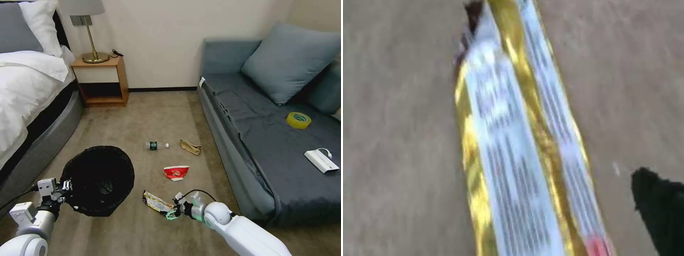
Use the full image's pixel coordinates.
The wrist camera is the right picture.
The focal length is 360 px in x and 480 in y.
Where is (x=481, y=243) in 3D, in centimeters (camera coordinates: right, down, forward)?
(-1.8, 4.7, 19.3)

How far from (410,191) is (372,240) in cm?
3.2

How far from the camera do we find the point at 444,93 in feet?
0.797

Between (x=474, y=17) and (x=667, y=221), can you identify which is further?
(x=474, y=17)

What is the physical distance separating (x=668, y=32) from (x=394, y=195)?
0.600ft

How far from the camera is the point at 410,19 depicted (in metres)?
0.273

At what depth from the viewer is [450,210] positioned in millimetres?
210

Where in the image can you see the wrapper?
[536,184]

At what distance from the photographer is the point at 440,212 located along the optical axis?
21.0cm

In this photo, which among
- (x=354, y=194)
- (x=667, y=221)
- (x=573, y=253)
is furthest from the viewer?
(x=354, y=194)

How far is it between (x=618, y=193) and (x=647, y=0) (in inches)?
3.98

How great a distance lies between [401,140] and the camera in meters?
0.233

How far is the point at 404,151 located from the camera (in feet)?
0.752

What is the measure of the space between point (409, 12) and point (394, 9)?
0.014 metres

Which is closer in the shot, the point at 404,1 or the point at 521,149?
the point at 521,149

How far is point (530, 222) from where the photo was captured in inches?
7.38

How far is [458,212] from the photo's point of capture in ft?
0.684

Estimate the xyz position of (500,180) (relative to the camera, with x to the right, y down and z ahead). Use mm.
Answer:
(-7, 22, 199)
